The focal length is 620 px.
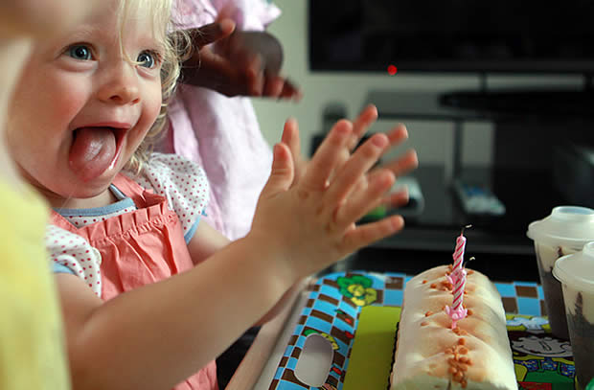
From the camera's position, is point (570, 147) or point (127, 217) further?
point (570, 147)

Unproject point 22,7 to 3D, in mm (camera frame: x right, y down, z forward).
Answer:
(-124, -85, 281)

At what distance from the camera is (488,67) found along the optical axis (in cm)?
176

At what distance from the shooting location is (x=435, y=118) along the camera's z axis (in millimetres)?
1675

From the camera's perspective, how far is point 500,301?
713 mm

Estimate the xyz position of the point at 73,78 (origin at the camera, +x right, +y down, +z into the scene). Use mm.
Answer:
(-179, -93, 498)

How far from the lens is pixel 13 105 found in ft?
1.61

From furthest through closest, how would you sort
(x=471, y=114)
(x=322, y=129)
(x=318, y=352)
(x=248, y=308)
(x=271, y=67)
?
1. (x=322, y=129)
2. (x=471, y=114)
3. (x=271, y=67)
4. (x=318, y=352)
5. (x=248, y=308)

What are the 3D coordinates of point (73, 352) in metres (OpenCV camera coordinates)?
(-0.15, 0.11, 0.42)

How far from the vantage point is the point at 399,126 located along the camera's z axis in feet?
1.59

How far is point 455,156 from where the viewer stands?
1.94 metres

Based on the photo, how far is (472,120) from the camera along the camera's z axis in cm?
165

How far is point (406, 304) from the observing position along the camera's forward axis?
0.70 m

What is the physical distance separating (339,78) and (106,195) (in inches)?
64.4

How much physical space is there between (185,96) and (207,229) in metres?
0.26

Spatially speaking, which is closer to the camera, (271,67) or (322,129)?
(271,67)

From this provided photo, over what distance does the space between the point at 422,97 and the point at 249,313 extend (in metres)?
1.59

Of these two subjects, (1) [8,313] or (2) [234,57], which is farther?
(2) [234,57]

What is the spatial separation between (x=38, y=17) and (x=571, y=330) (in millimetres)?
530

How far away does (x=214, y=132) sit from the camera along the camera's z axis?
0.92 metres

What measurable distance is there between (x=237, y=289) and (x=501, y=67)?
152 centimetres

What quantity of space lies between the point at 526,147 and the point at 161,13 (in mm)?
1644

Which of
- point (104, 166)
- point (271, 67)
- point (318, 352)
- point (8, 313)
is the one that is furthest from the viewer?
point (271, 67)
